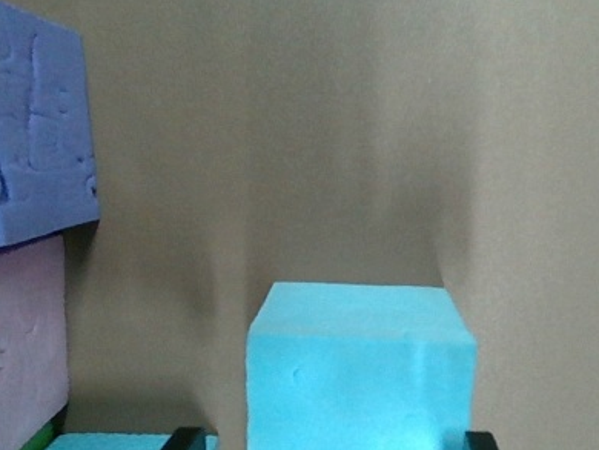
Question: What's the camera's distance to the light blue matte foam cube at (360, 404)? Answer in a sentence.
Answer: It's 15.0 centimetres away.

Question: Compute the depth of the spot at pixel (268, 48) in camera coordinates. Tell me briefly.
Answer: 20.3 centimetres.

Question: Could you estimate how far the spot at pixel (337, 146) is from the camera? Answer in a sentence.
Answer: I'd estimate 20.6 centimetres.

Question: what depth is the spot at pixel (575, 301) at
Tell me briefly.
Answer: Approximately 20.6 centimetres.

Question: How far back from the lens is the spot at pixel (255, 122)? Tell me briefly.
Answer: Depth: 20.7 centimetres.

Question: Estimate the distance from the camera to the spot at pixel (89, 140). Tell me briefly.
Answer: Looks like 21.1 centimetres.

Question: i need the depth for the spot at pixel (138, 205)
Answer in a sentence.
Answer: Its depth is about 21.4 centimetres.

